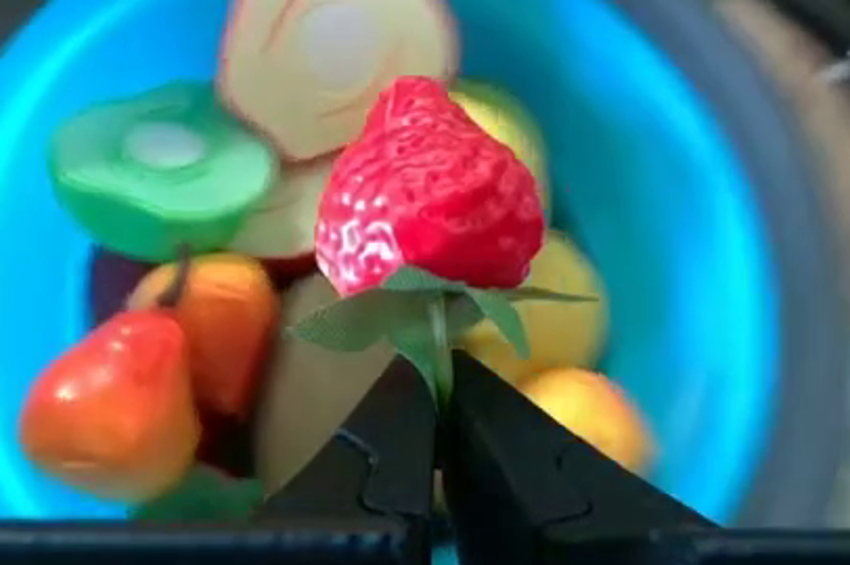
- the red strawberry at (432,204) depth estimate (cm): 9.6
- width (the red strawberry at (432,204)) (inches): 1.3
